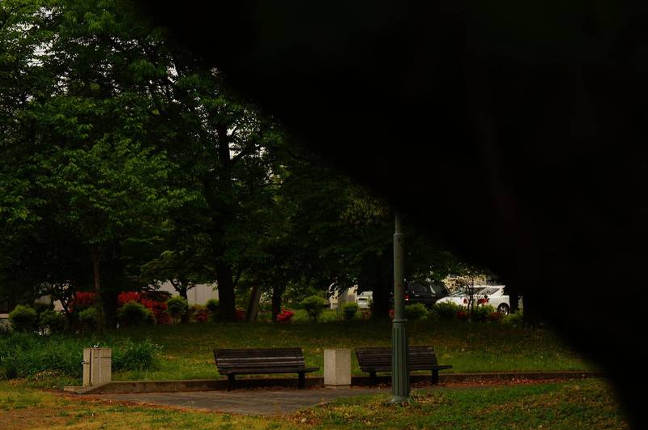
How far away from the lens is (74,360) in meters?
19.8

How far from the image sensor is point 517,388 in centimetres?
1554

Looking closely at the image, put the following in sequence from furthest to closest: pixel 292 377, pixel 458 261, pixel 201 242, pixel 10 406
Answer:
1. pixel 201 242
2. pixel 292 377
3. pixel 10 406
4. pixel 458 261

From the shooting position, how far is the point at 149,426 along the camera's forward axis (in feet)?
41.2

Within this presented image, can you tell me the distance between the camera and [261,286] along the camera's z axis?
3997 centimetres

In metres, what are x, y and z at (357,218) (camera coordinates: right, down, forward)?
(1.13, 0.11, 29.37)

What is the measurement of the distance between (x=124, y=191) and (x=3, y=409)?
32.5 feet

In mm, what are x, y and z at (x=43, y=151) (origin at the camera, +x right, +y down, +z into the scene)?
(-8709, -1983, 27336)

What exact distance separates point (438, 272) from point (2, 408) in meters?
19.7

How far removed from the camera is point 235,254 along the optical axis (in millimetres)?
29983

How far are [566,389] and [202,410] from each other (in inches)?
231

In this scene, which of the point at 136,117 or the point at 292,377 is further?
the point at 136,117

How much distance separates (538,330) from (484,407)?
1593 cm

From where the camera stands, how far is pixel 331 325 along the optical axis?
105 feet

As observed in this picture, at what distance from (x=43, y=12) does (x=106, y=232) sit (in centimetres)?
1074

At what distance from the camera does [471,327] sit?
30.7m

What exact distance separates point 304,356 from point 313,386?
5.86m

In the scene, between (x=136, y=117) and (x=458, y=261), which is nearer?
(x=458, y=261)

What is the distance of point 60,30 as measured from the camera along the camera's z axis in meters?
29.1

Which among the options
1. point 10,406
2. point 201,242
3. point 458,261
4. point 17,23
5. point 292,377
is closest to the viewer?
point 458,261

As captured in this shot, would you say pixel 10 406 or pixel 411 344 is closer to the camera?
pixel 10 406

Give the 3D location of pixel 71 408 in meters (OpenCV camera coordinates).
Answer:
(-4.25, 3.26, 14.73)

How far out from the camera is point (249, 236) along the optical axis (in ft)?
99.8
